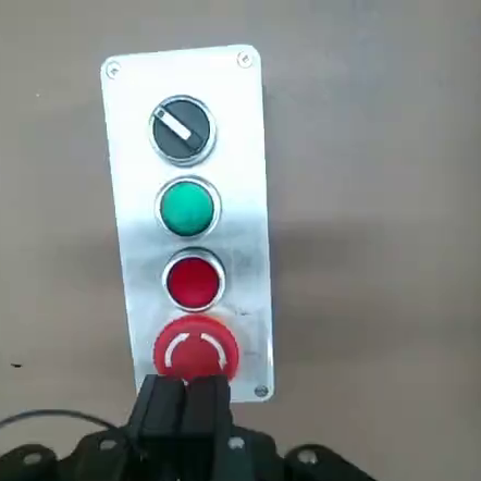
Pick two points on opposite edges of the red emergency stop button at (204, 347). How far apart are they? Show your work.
Actual size ~ 3.8 cm
Edge pixels: (153, 347), (237, 347)
Apparent size = 237 - 153 = 84 px
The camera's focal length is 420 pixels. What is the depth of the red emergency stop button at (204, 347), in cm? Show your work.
Distance = focal length * actual size / apparent size = 420 * 3.8 / 84 = 19.0 cm
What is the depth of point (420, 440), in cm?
28.8
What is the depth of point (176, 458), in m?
0.118
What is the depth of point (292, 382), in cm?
28.4
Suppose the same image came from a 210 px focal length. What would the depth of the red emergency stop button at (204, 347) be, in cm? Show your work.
Distance = focal length * actual size / apparent size = 210 * 3.8 / 84 = 9.5 cm
